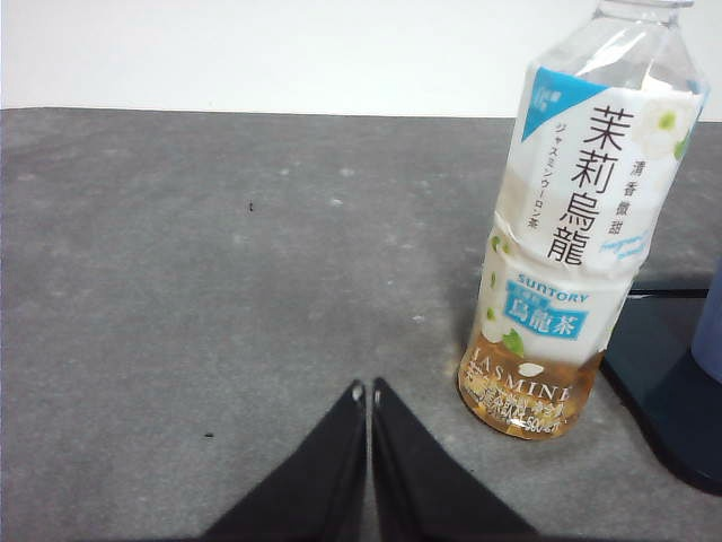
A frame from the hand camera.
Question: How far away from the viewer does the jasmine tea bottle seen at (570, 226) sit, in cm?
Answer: approx. 19.5 cm

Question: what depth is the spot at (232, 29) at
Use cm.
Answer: approx. 62.1 cm

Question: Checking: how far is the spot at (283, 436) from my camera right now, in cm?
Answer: approx. 25.2 cm

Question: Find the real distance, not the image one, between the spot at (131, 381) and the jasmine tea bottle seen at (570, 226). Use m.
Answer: approx. 0.231 m

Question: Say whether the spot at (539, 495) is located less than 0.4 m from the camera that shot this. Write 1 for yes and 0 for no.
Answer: 1

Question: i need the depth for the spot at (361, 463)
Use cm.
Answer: approx. 10.3 cm

